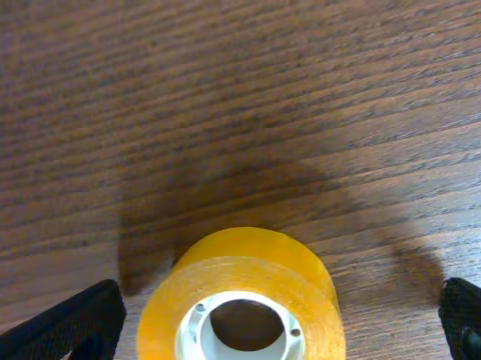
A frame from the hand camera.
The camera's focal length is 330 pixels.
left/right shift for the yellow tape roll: Left by 0.8 cm
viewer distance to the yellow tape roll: 7.7 cm
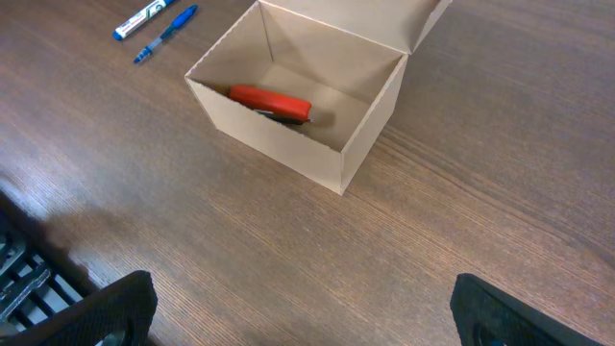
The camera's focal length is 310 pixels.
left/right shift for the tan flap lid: Right by 9.1 cm
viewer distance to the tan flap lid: 33.9 cm
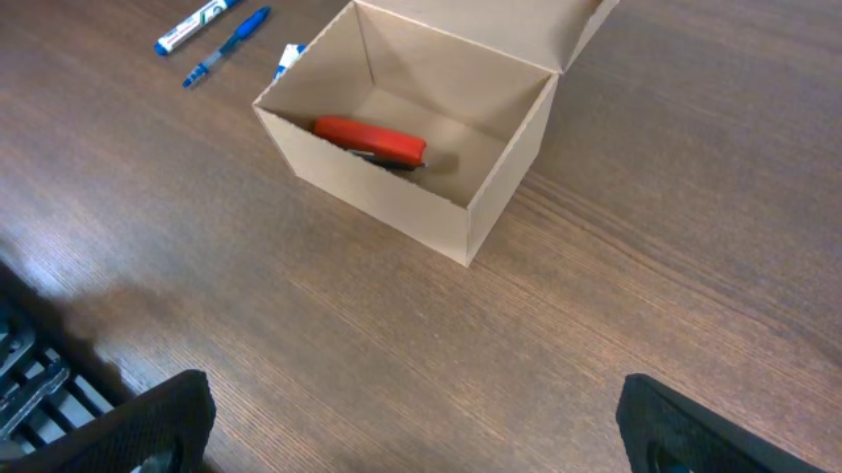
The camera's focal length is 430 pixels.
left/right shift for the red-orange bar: Left by 2.0 cm
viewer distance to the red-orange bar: 37.8 cm
